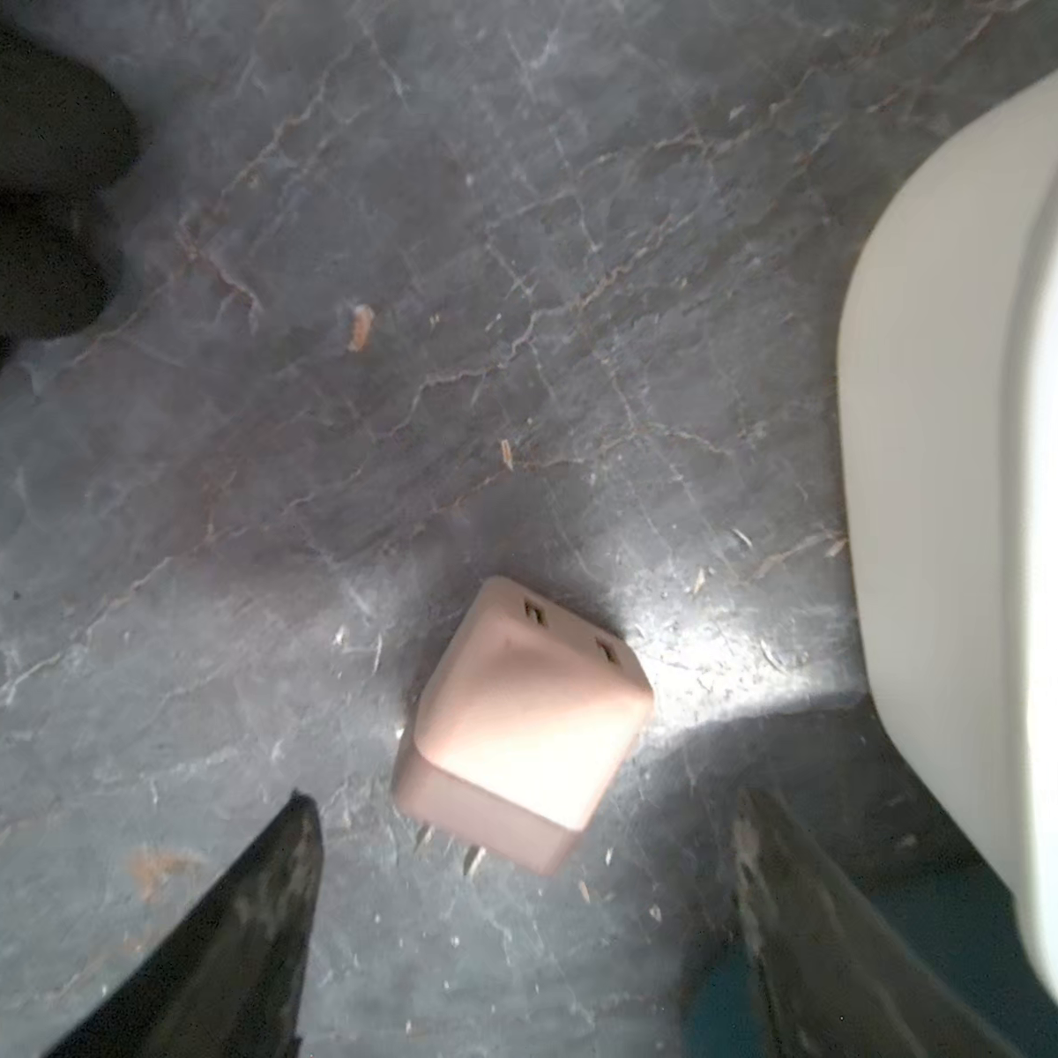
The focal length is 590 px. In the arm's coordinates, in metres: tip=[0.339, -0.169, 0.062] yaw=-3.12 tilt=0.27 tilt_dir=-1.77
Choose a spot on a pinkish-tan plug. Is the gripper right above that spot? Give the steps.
Pinkish-tan plug: at (538, 696)
Going straight down, the gripper lands at: (512, 790)
Error right in the picture ≈ 0.004 m
Error up in the picture ≈ 0.017 m
Picture right, in the arm's axes = (cos(yaw), sin(yaw)) = (cos(-3.12), sin(-3.12)) = (-1.000, -0.022)
Picture up, in the arm's axes = (-sin(yaw), cos(yaw)) = (0.022, -1.000)
Move = error right * picture right + error up * picture up = 0.004 * (-1.000, -0.022) + 0.017 * (0.022, -1.000) = (-0.004, -0.017) m
Goal = tip + move = (0.339, -0.169) + (-0.004, -0.017) = (0.335, -0.186) m
Distance to move = sqrt((-0.004)^2 + (-0.017)^2) = 0.017 m
Lined up (within 0.02 m)? 0.017 < 0.02, so yes
